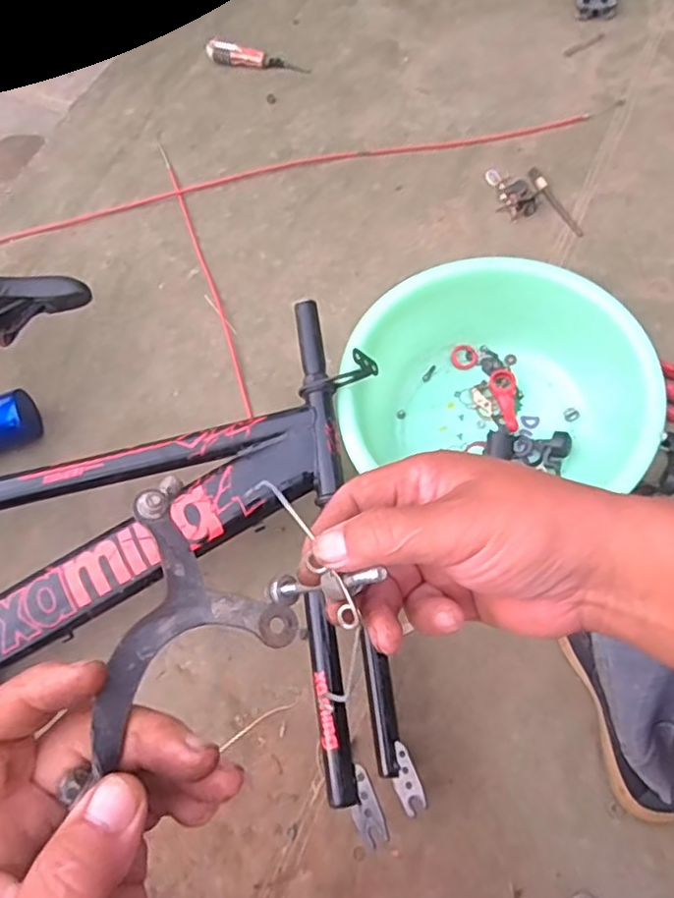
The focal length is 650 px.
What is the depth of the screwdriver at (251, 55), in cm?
112.8
